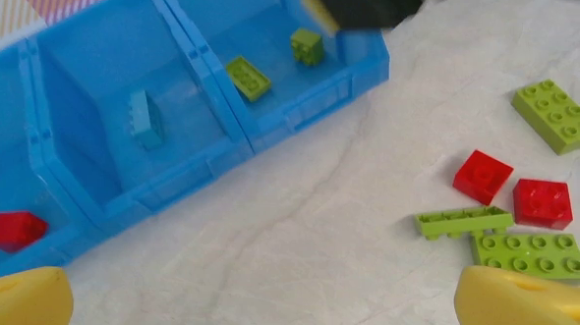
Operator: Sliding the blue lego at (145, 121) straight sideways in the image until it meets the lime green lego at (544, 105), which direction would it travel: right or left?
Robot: right
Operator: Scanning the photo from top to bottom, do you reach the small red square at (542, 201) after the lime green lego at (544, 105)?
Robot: yes
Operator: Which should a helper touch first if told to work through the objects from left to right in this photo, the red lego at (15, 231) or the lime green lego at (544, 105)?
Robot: the red lego
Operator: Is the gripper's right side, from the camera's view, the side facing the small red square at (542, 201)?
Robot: yes
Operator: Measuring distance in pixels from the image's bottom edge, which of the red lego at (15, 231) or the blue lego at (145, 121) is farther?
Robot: the blue lego
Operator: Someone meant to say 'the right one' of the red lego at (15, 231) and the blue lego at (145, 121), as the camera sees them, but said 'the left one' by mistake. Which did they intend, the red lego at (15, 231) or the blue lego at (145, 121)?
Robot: the blue lego
